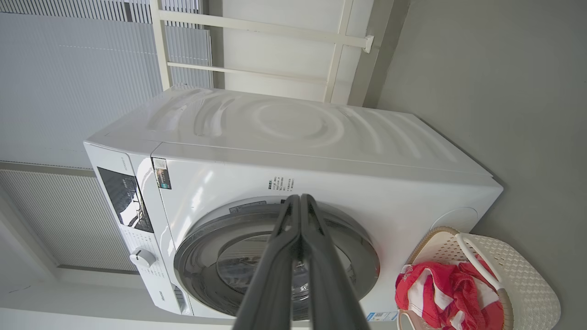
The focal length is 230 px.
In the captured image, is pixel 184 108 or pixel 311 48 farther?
pixel 311 48

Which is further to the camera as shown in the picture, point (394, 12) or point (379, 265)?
point (394, 12)

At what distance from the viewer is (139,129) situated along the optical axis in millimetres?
465

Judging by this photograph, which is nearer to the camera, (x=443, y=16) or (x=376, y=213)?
(x=376, y=213)

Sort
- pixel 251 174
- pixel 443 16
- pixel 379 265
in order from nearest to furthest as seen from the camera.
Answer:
pixel 251 174 → pixel 379 265 → pixel 443 16

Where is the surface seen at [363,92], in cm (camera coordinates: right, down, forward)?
(35.7, -46.3, 112.5)

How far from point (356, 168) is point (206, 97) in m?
0.51

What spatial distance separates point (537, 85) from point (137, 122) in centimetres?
82.9

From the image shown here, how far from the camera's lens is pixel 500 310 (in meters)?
0.40

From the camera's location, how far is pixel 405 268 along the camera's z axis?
1.840 feet

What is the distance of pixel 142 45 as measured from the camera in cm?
98.1

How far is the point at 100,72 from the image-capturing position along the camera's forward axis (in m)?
1.03

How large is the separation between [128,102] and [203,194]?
3.436ft

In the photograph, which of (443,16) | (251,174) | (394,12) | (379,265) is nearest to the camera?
(251,174)

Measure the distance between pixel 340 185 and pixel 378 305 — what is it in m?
0.45

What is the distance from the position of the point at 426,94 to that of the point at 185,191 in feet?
2.65

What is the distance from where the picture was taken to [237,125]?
0.54 metres

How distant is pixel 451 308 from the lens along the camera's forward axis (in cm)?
46.3

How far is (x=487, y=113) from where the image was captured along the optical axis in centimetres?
52.3

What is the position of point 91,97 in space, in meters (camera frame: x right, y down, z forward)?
(-1.015, -0.441, 1.096)

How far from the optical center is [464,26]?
1.965 feet

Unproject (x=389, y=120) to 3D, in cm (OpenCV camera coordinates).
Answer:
(30.7, -20.4, 70.6)

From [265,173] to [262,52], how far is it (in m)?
0.85
